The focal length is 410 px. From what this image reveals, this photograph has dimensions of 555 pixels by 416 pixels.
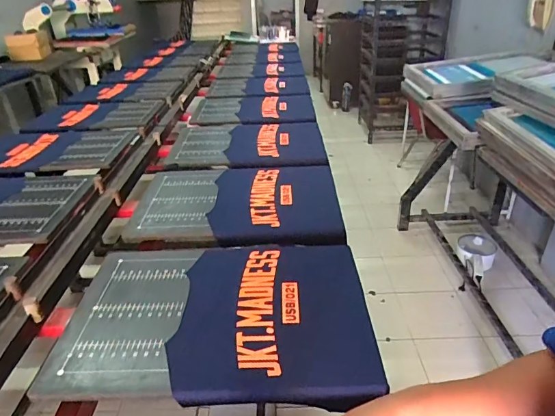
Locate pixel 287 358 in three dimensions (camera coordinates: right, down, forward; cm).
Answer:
(1.8, 27.1, 74.4)

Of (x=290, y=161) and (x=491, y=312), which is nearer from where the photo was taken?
(x=290, y=161)

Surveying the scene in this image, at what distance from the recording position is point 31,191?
1.429 meters

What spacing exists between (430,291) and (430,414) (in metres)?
2.133

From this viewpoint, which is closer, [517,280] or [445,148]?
[517,280]

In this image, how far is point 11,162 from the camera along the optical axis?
1.714 metres

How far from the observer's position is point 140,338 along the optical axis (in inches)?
33.03

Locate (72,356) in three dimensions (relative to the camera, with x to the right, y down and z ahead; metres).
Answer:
(-0.381, 0.277, 0.767)

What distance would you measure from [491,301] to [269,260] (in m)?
1.692

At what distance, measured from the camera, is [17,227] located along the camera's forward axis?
1.228m

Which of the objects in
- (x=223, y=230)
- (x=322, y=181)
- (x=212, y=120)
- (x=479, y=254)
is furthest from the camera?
(x=479, y=254)

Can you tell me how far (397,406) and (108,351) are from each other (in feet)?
1.996

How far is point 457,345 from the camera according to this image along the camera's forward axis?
1.886 metres

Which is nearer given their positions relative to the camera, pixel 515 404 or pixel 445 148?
pixel 515 404

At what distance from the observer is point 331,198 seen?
4.298 feet

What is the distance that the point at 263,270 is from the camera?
977 millimetres

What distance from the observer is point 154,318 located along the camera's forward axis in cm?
85.2

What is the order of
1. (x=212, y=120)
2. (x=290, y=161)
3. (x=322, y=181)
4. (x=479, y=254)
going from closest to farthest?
(x=322, y=181), (x=290, y=161), (x=212, y=120), (x=479, y=254)

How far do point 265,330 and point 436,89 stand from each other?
1723 millimetres

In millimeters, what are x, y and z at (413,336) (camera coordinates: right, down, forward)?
(646, 607, 1952)

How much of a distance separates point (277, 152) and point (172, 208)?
562 millimetres

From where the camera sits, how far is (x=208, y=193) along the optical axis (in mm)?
1364

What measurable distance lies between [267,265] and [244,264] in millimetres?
57
